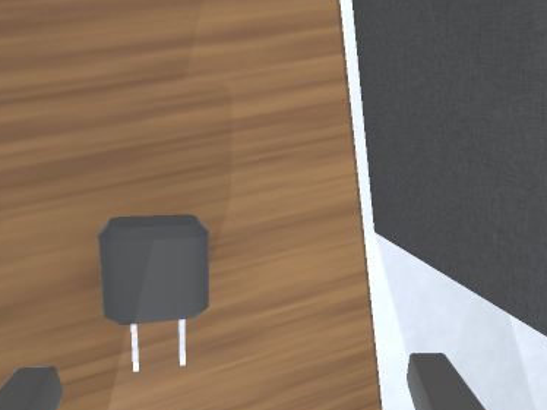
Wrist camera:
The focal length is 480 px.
Prompt: How far are the gripper fingertips from the charger?
[A] 0.033m [B] 0.056m
Response: [A]

Prompt: What is the remaining forward travel for the fingers to reach the spot at pixel (x=253, y=324)?
[A] 0.027m [B] 0.038m [C] 0.055m
Response: [B]

Prompt: Say how far the tool tip is from the spot at pixel (x=148, y=362).
[A] 0.048m [B] 0.076m [C] 0.030m [D] 0.122m
Response: [A]

Prompt: how much do we shift the wrist sideways to center the fingers on the spot at pixel (x=253, y=324)
Response: right: 0.002m

